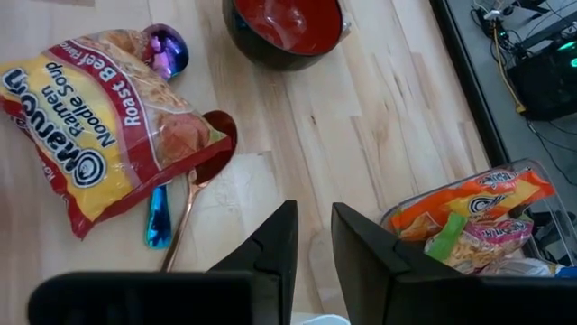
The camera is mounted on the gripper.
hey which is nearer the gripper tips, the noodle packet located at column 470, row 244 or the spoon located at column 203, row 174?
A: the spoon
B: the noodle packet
A
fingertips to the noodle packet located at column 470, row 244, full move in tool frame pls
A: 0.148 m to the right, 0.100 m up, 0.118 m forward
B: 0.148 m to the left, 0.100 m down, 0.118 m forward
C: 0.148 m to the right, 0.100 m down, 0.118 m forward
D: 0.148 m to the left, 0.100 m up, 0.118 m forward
C
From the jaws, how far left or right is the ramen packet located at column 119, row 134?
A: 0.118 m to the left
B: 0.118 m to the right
A
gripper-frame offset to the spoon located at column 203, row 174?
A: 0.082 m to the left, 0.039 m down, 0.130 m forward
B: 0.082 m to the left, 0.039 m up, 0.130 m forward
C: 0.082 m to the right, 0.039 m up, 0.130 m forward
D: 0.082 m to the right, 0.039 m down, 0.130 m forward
A
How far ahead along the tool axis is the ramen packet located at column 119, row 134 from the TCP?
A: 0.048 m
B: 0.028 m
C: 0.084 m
C
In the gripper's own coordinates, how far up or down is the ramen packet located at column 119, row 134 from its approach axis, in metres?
0.008 m up
